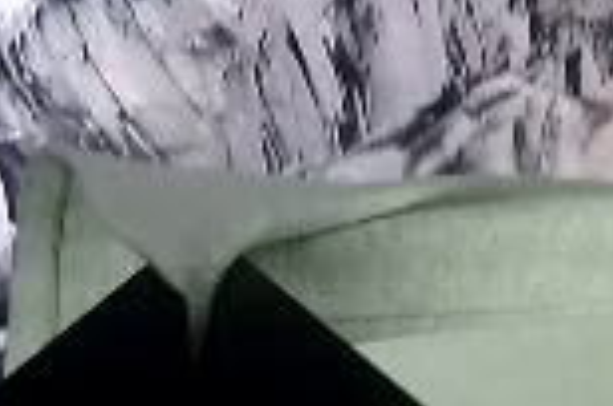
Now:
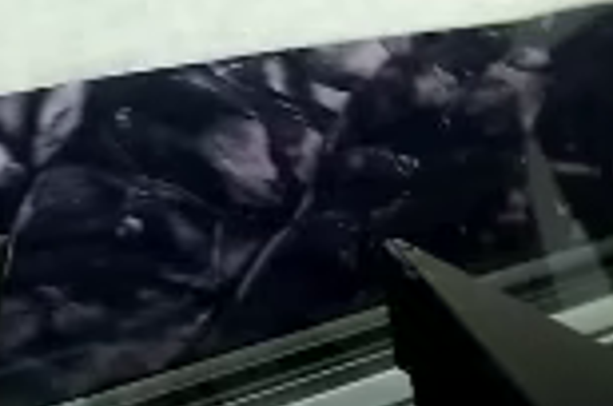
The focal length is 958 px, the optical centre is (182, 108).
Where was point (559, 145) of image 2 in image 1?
out of view
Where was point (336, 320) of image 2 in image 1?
out of view
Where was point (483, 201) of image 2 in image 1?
out of view
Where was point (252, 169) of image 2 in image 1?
out of view
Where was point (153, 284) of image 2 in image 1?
out of view
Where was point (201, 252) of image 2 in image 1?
out of view
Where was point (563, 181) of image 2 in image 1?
out of view
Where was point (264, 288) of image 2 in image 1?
out of view
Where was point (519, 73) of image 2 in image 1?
out of view
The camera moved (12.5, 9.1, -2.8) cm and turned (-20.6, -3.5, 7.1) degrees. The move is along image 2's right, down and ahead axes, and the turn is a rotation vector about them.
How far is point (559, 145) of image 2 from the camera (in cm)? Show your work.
In image 1: out of view, so can't triangulate
Estimated depth ~ 55.8 cm
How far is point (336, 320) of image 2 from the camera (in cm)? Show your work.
In image 1: out of view, so can't triangulate
Estimated depth ~ 52.1 cm
